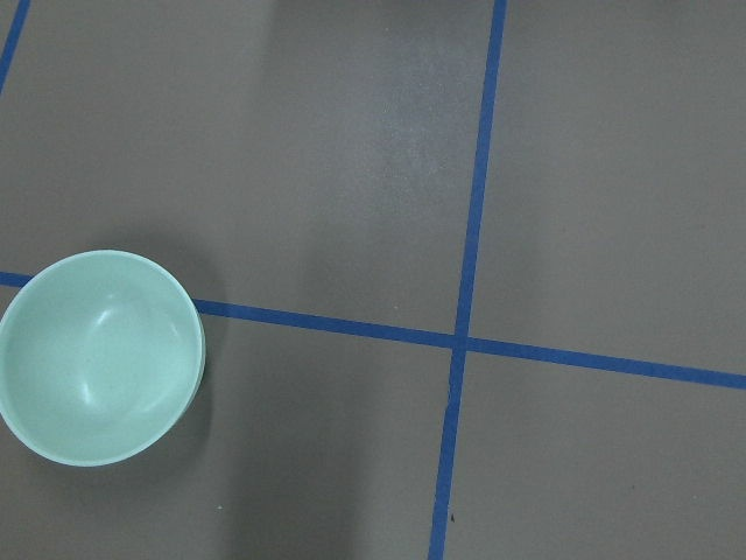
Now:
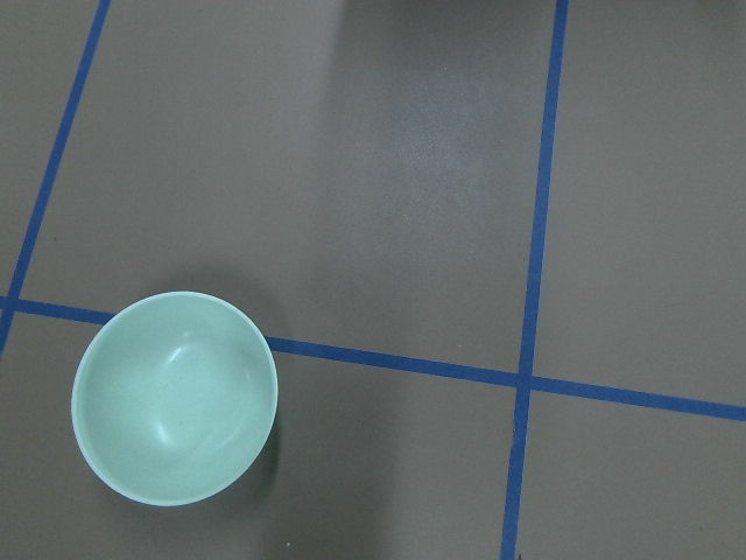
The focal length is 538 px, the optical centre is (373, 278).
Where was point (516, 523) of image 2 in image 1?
[449, 483]
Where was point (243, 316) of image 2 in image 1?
[168, 275]
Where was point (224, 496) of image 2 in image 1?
[154, 460]
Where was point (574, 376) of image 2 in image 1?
[509, 337]
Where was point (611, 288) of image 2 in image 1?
[548, 250]
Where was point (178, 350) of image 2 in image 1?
[105, 313]
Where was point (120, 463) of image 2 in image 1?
[41, 426]
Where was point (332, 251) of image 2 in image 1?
[268, 213]
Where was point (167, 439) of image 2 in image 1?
[94, 403]
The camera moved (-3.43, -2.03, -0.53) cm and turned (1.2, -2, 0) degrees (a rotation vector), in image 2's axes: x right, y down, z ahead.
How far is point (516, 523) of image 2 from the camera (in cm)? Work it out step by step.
Same point in image 1: (449, 483)
Lens distortion: small
Without the rotation = (449, 483) rotated by (-1.2, 2, 0) degrees = (469, 497)
Parallax in x = 469 - 516 = -47 px
Pixels from centre = 469 - 373 = 96 px
Depth = (focal length * move right - pixels from centre * move ahead) / parallax = (538 * (-3.43) - 96 * (-0.53)) / (-47) = (-1845.34 - (-50.88)) / (-47) = -1794.46 / (-47) = 38.2 cm
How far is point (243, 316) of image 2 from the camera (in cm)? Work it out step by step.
Same point in image 1: (168, 275)
Lens distortion: small
Without the rotation = (168, 275) rotated by (-1.2, 2, 0) degrees = (189, 286)
Parallax in x = 189 - 243 = -54 px
Pixels from centre = 189 - 373 = -184 px
Depth = (focal length * move right - pixels from centre * move ahead) / parallax = (538 * (-3.43) - (-184) * (-0.53)) / (-54) = (-1845.34 - 97.52) / (-54) = -1942.86 / (-54) = 36.0 cm
